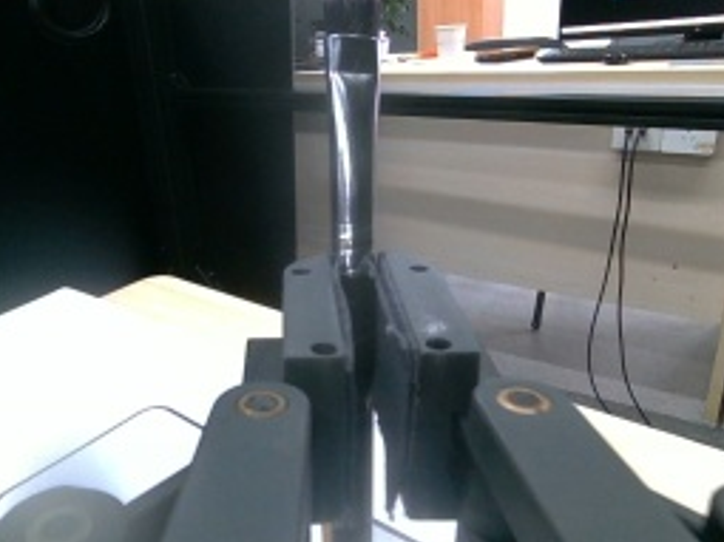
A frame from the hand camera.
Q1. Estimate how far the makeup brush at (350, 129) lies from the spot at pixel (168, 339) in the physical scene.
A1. 0.39 m

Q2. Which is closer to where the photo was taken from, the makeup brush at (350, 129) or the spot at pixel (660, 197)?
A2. the makeup brush at (350, 129)

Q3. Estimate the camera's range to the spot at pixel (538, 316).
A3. 1.81 m

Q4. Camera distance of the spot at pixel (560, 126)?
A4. 1.31 m

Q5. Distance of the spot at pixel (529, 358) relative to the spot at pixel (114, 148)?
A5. 1.16 m

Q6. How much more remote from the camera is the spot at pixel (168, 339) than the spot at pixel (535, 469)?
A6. 0.39 m

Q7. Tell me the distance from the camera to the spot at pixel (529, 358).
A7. 1.65 m

